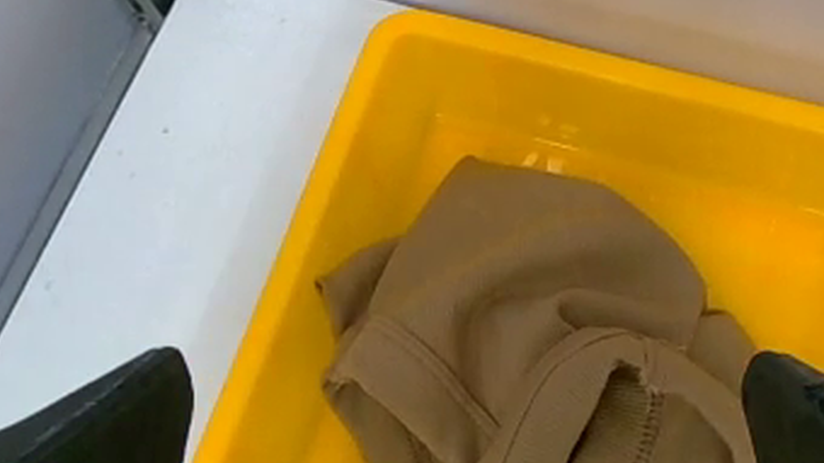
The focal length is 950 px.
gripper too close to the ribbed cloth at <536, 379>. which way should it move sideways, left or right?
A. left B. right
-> A.
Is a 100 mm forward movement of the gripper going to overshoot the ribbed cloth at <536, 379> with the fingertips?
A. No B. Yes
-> B.
